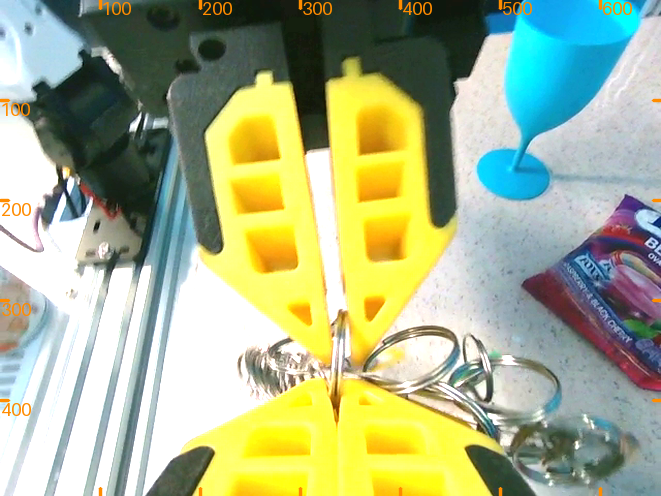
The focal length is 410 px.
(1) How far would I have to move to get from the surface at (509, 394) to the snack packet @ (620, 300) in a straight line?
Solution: The segment joining the surface at (509, 394) and the snack packet @ (620, 300) has a length of 11.5 cm.
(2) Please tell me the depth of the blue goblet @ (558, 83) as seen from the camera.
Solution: Looking through the camera, the blue goblet @ (558, 83) is about 30.4 cm away.
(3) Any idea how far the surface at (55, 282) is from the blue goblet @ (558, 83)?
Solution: The distance of the surface at (55, 282) from the blue goblet @ (558, 83) is about 48.2 cm.
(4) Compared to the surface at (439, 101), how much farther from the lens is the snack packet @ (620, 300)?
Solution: The distance from the camera to the snack packet @ (620, 300) exceeds that to the surface at (439, 101) by 23.0 cm.
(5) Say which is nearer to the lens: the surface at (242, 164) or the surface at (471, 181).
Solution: Comparing the surface at (242, 164) and the surface at (471, 181), the smaller distance from the camera belongs to the surface at (242, 164).
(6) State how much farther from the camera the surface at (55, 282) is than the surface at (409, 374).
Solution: The range offset of the surface at (55, 282) beyond the surface at (409, 374) is 7.3 cm.
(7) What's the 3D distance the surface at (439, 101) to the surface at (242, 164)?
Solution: Measured point to point, the surface at (439, 101) and the surface at (242, 164) are 4.4 cm apart.
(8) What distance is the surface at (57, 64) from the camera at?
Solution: The surface at (57, 64) sits 31.5 cm from the camera.
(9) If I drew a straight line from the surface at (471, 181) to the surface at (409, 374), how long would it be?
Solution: The surface at (471, 181) and the surface at (409, 374) sit about 22.2 cm from each other.
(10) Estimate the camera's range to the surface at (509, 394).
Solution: The camera is separated from the surface at (509, 394) by 31.0 cm.
